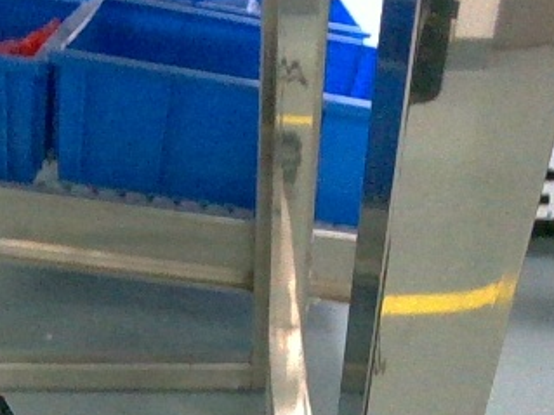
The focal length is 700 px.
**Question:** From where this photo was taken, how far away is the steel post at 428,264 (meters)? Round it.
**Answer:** 0.19 m

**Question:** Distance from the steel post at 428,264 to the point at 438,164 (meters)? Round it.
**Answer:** 0.03 m

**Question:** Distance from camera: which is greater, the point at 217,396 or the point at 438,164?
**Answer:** the point at 217,396

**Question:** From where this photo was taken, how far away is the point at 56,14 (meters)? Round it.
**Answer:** 1.08 m

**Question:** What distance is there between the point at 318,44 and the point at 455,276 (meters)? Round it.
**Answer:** 0.52 m

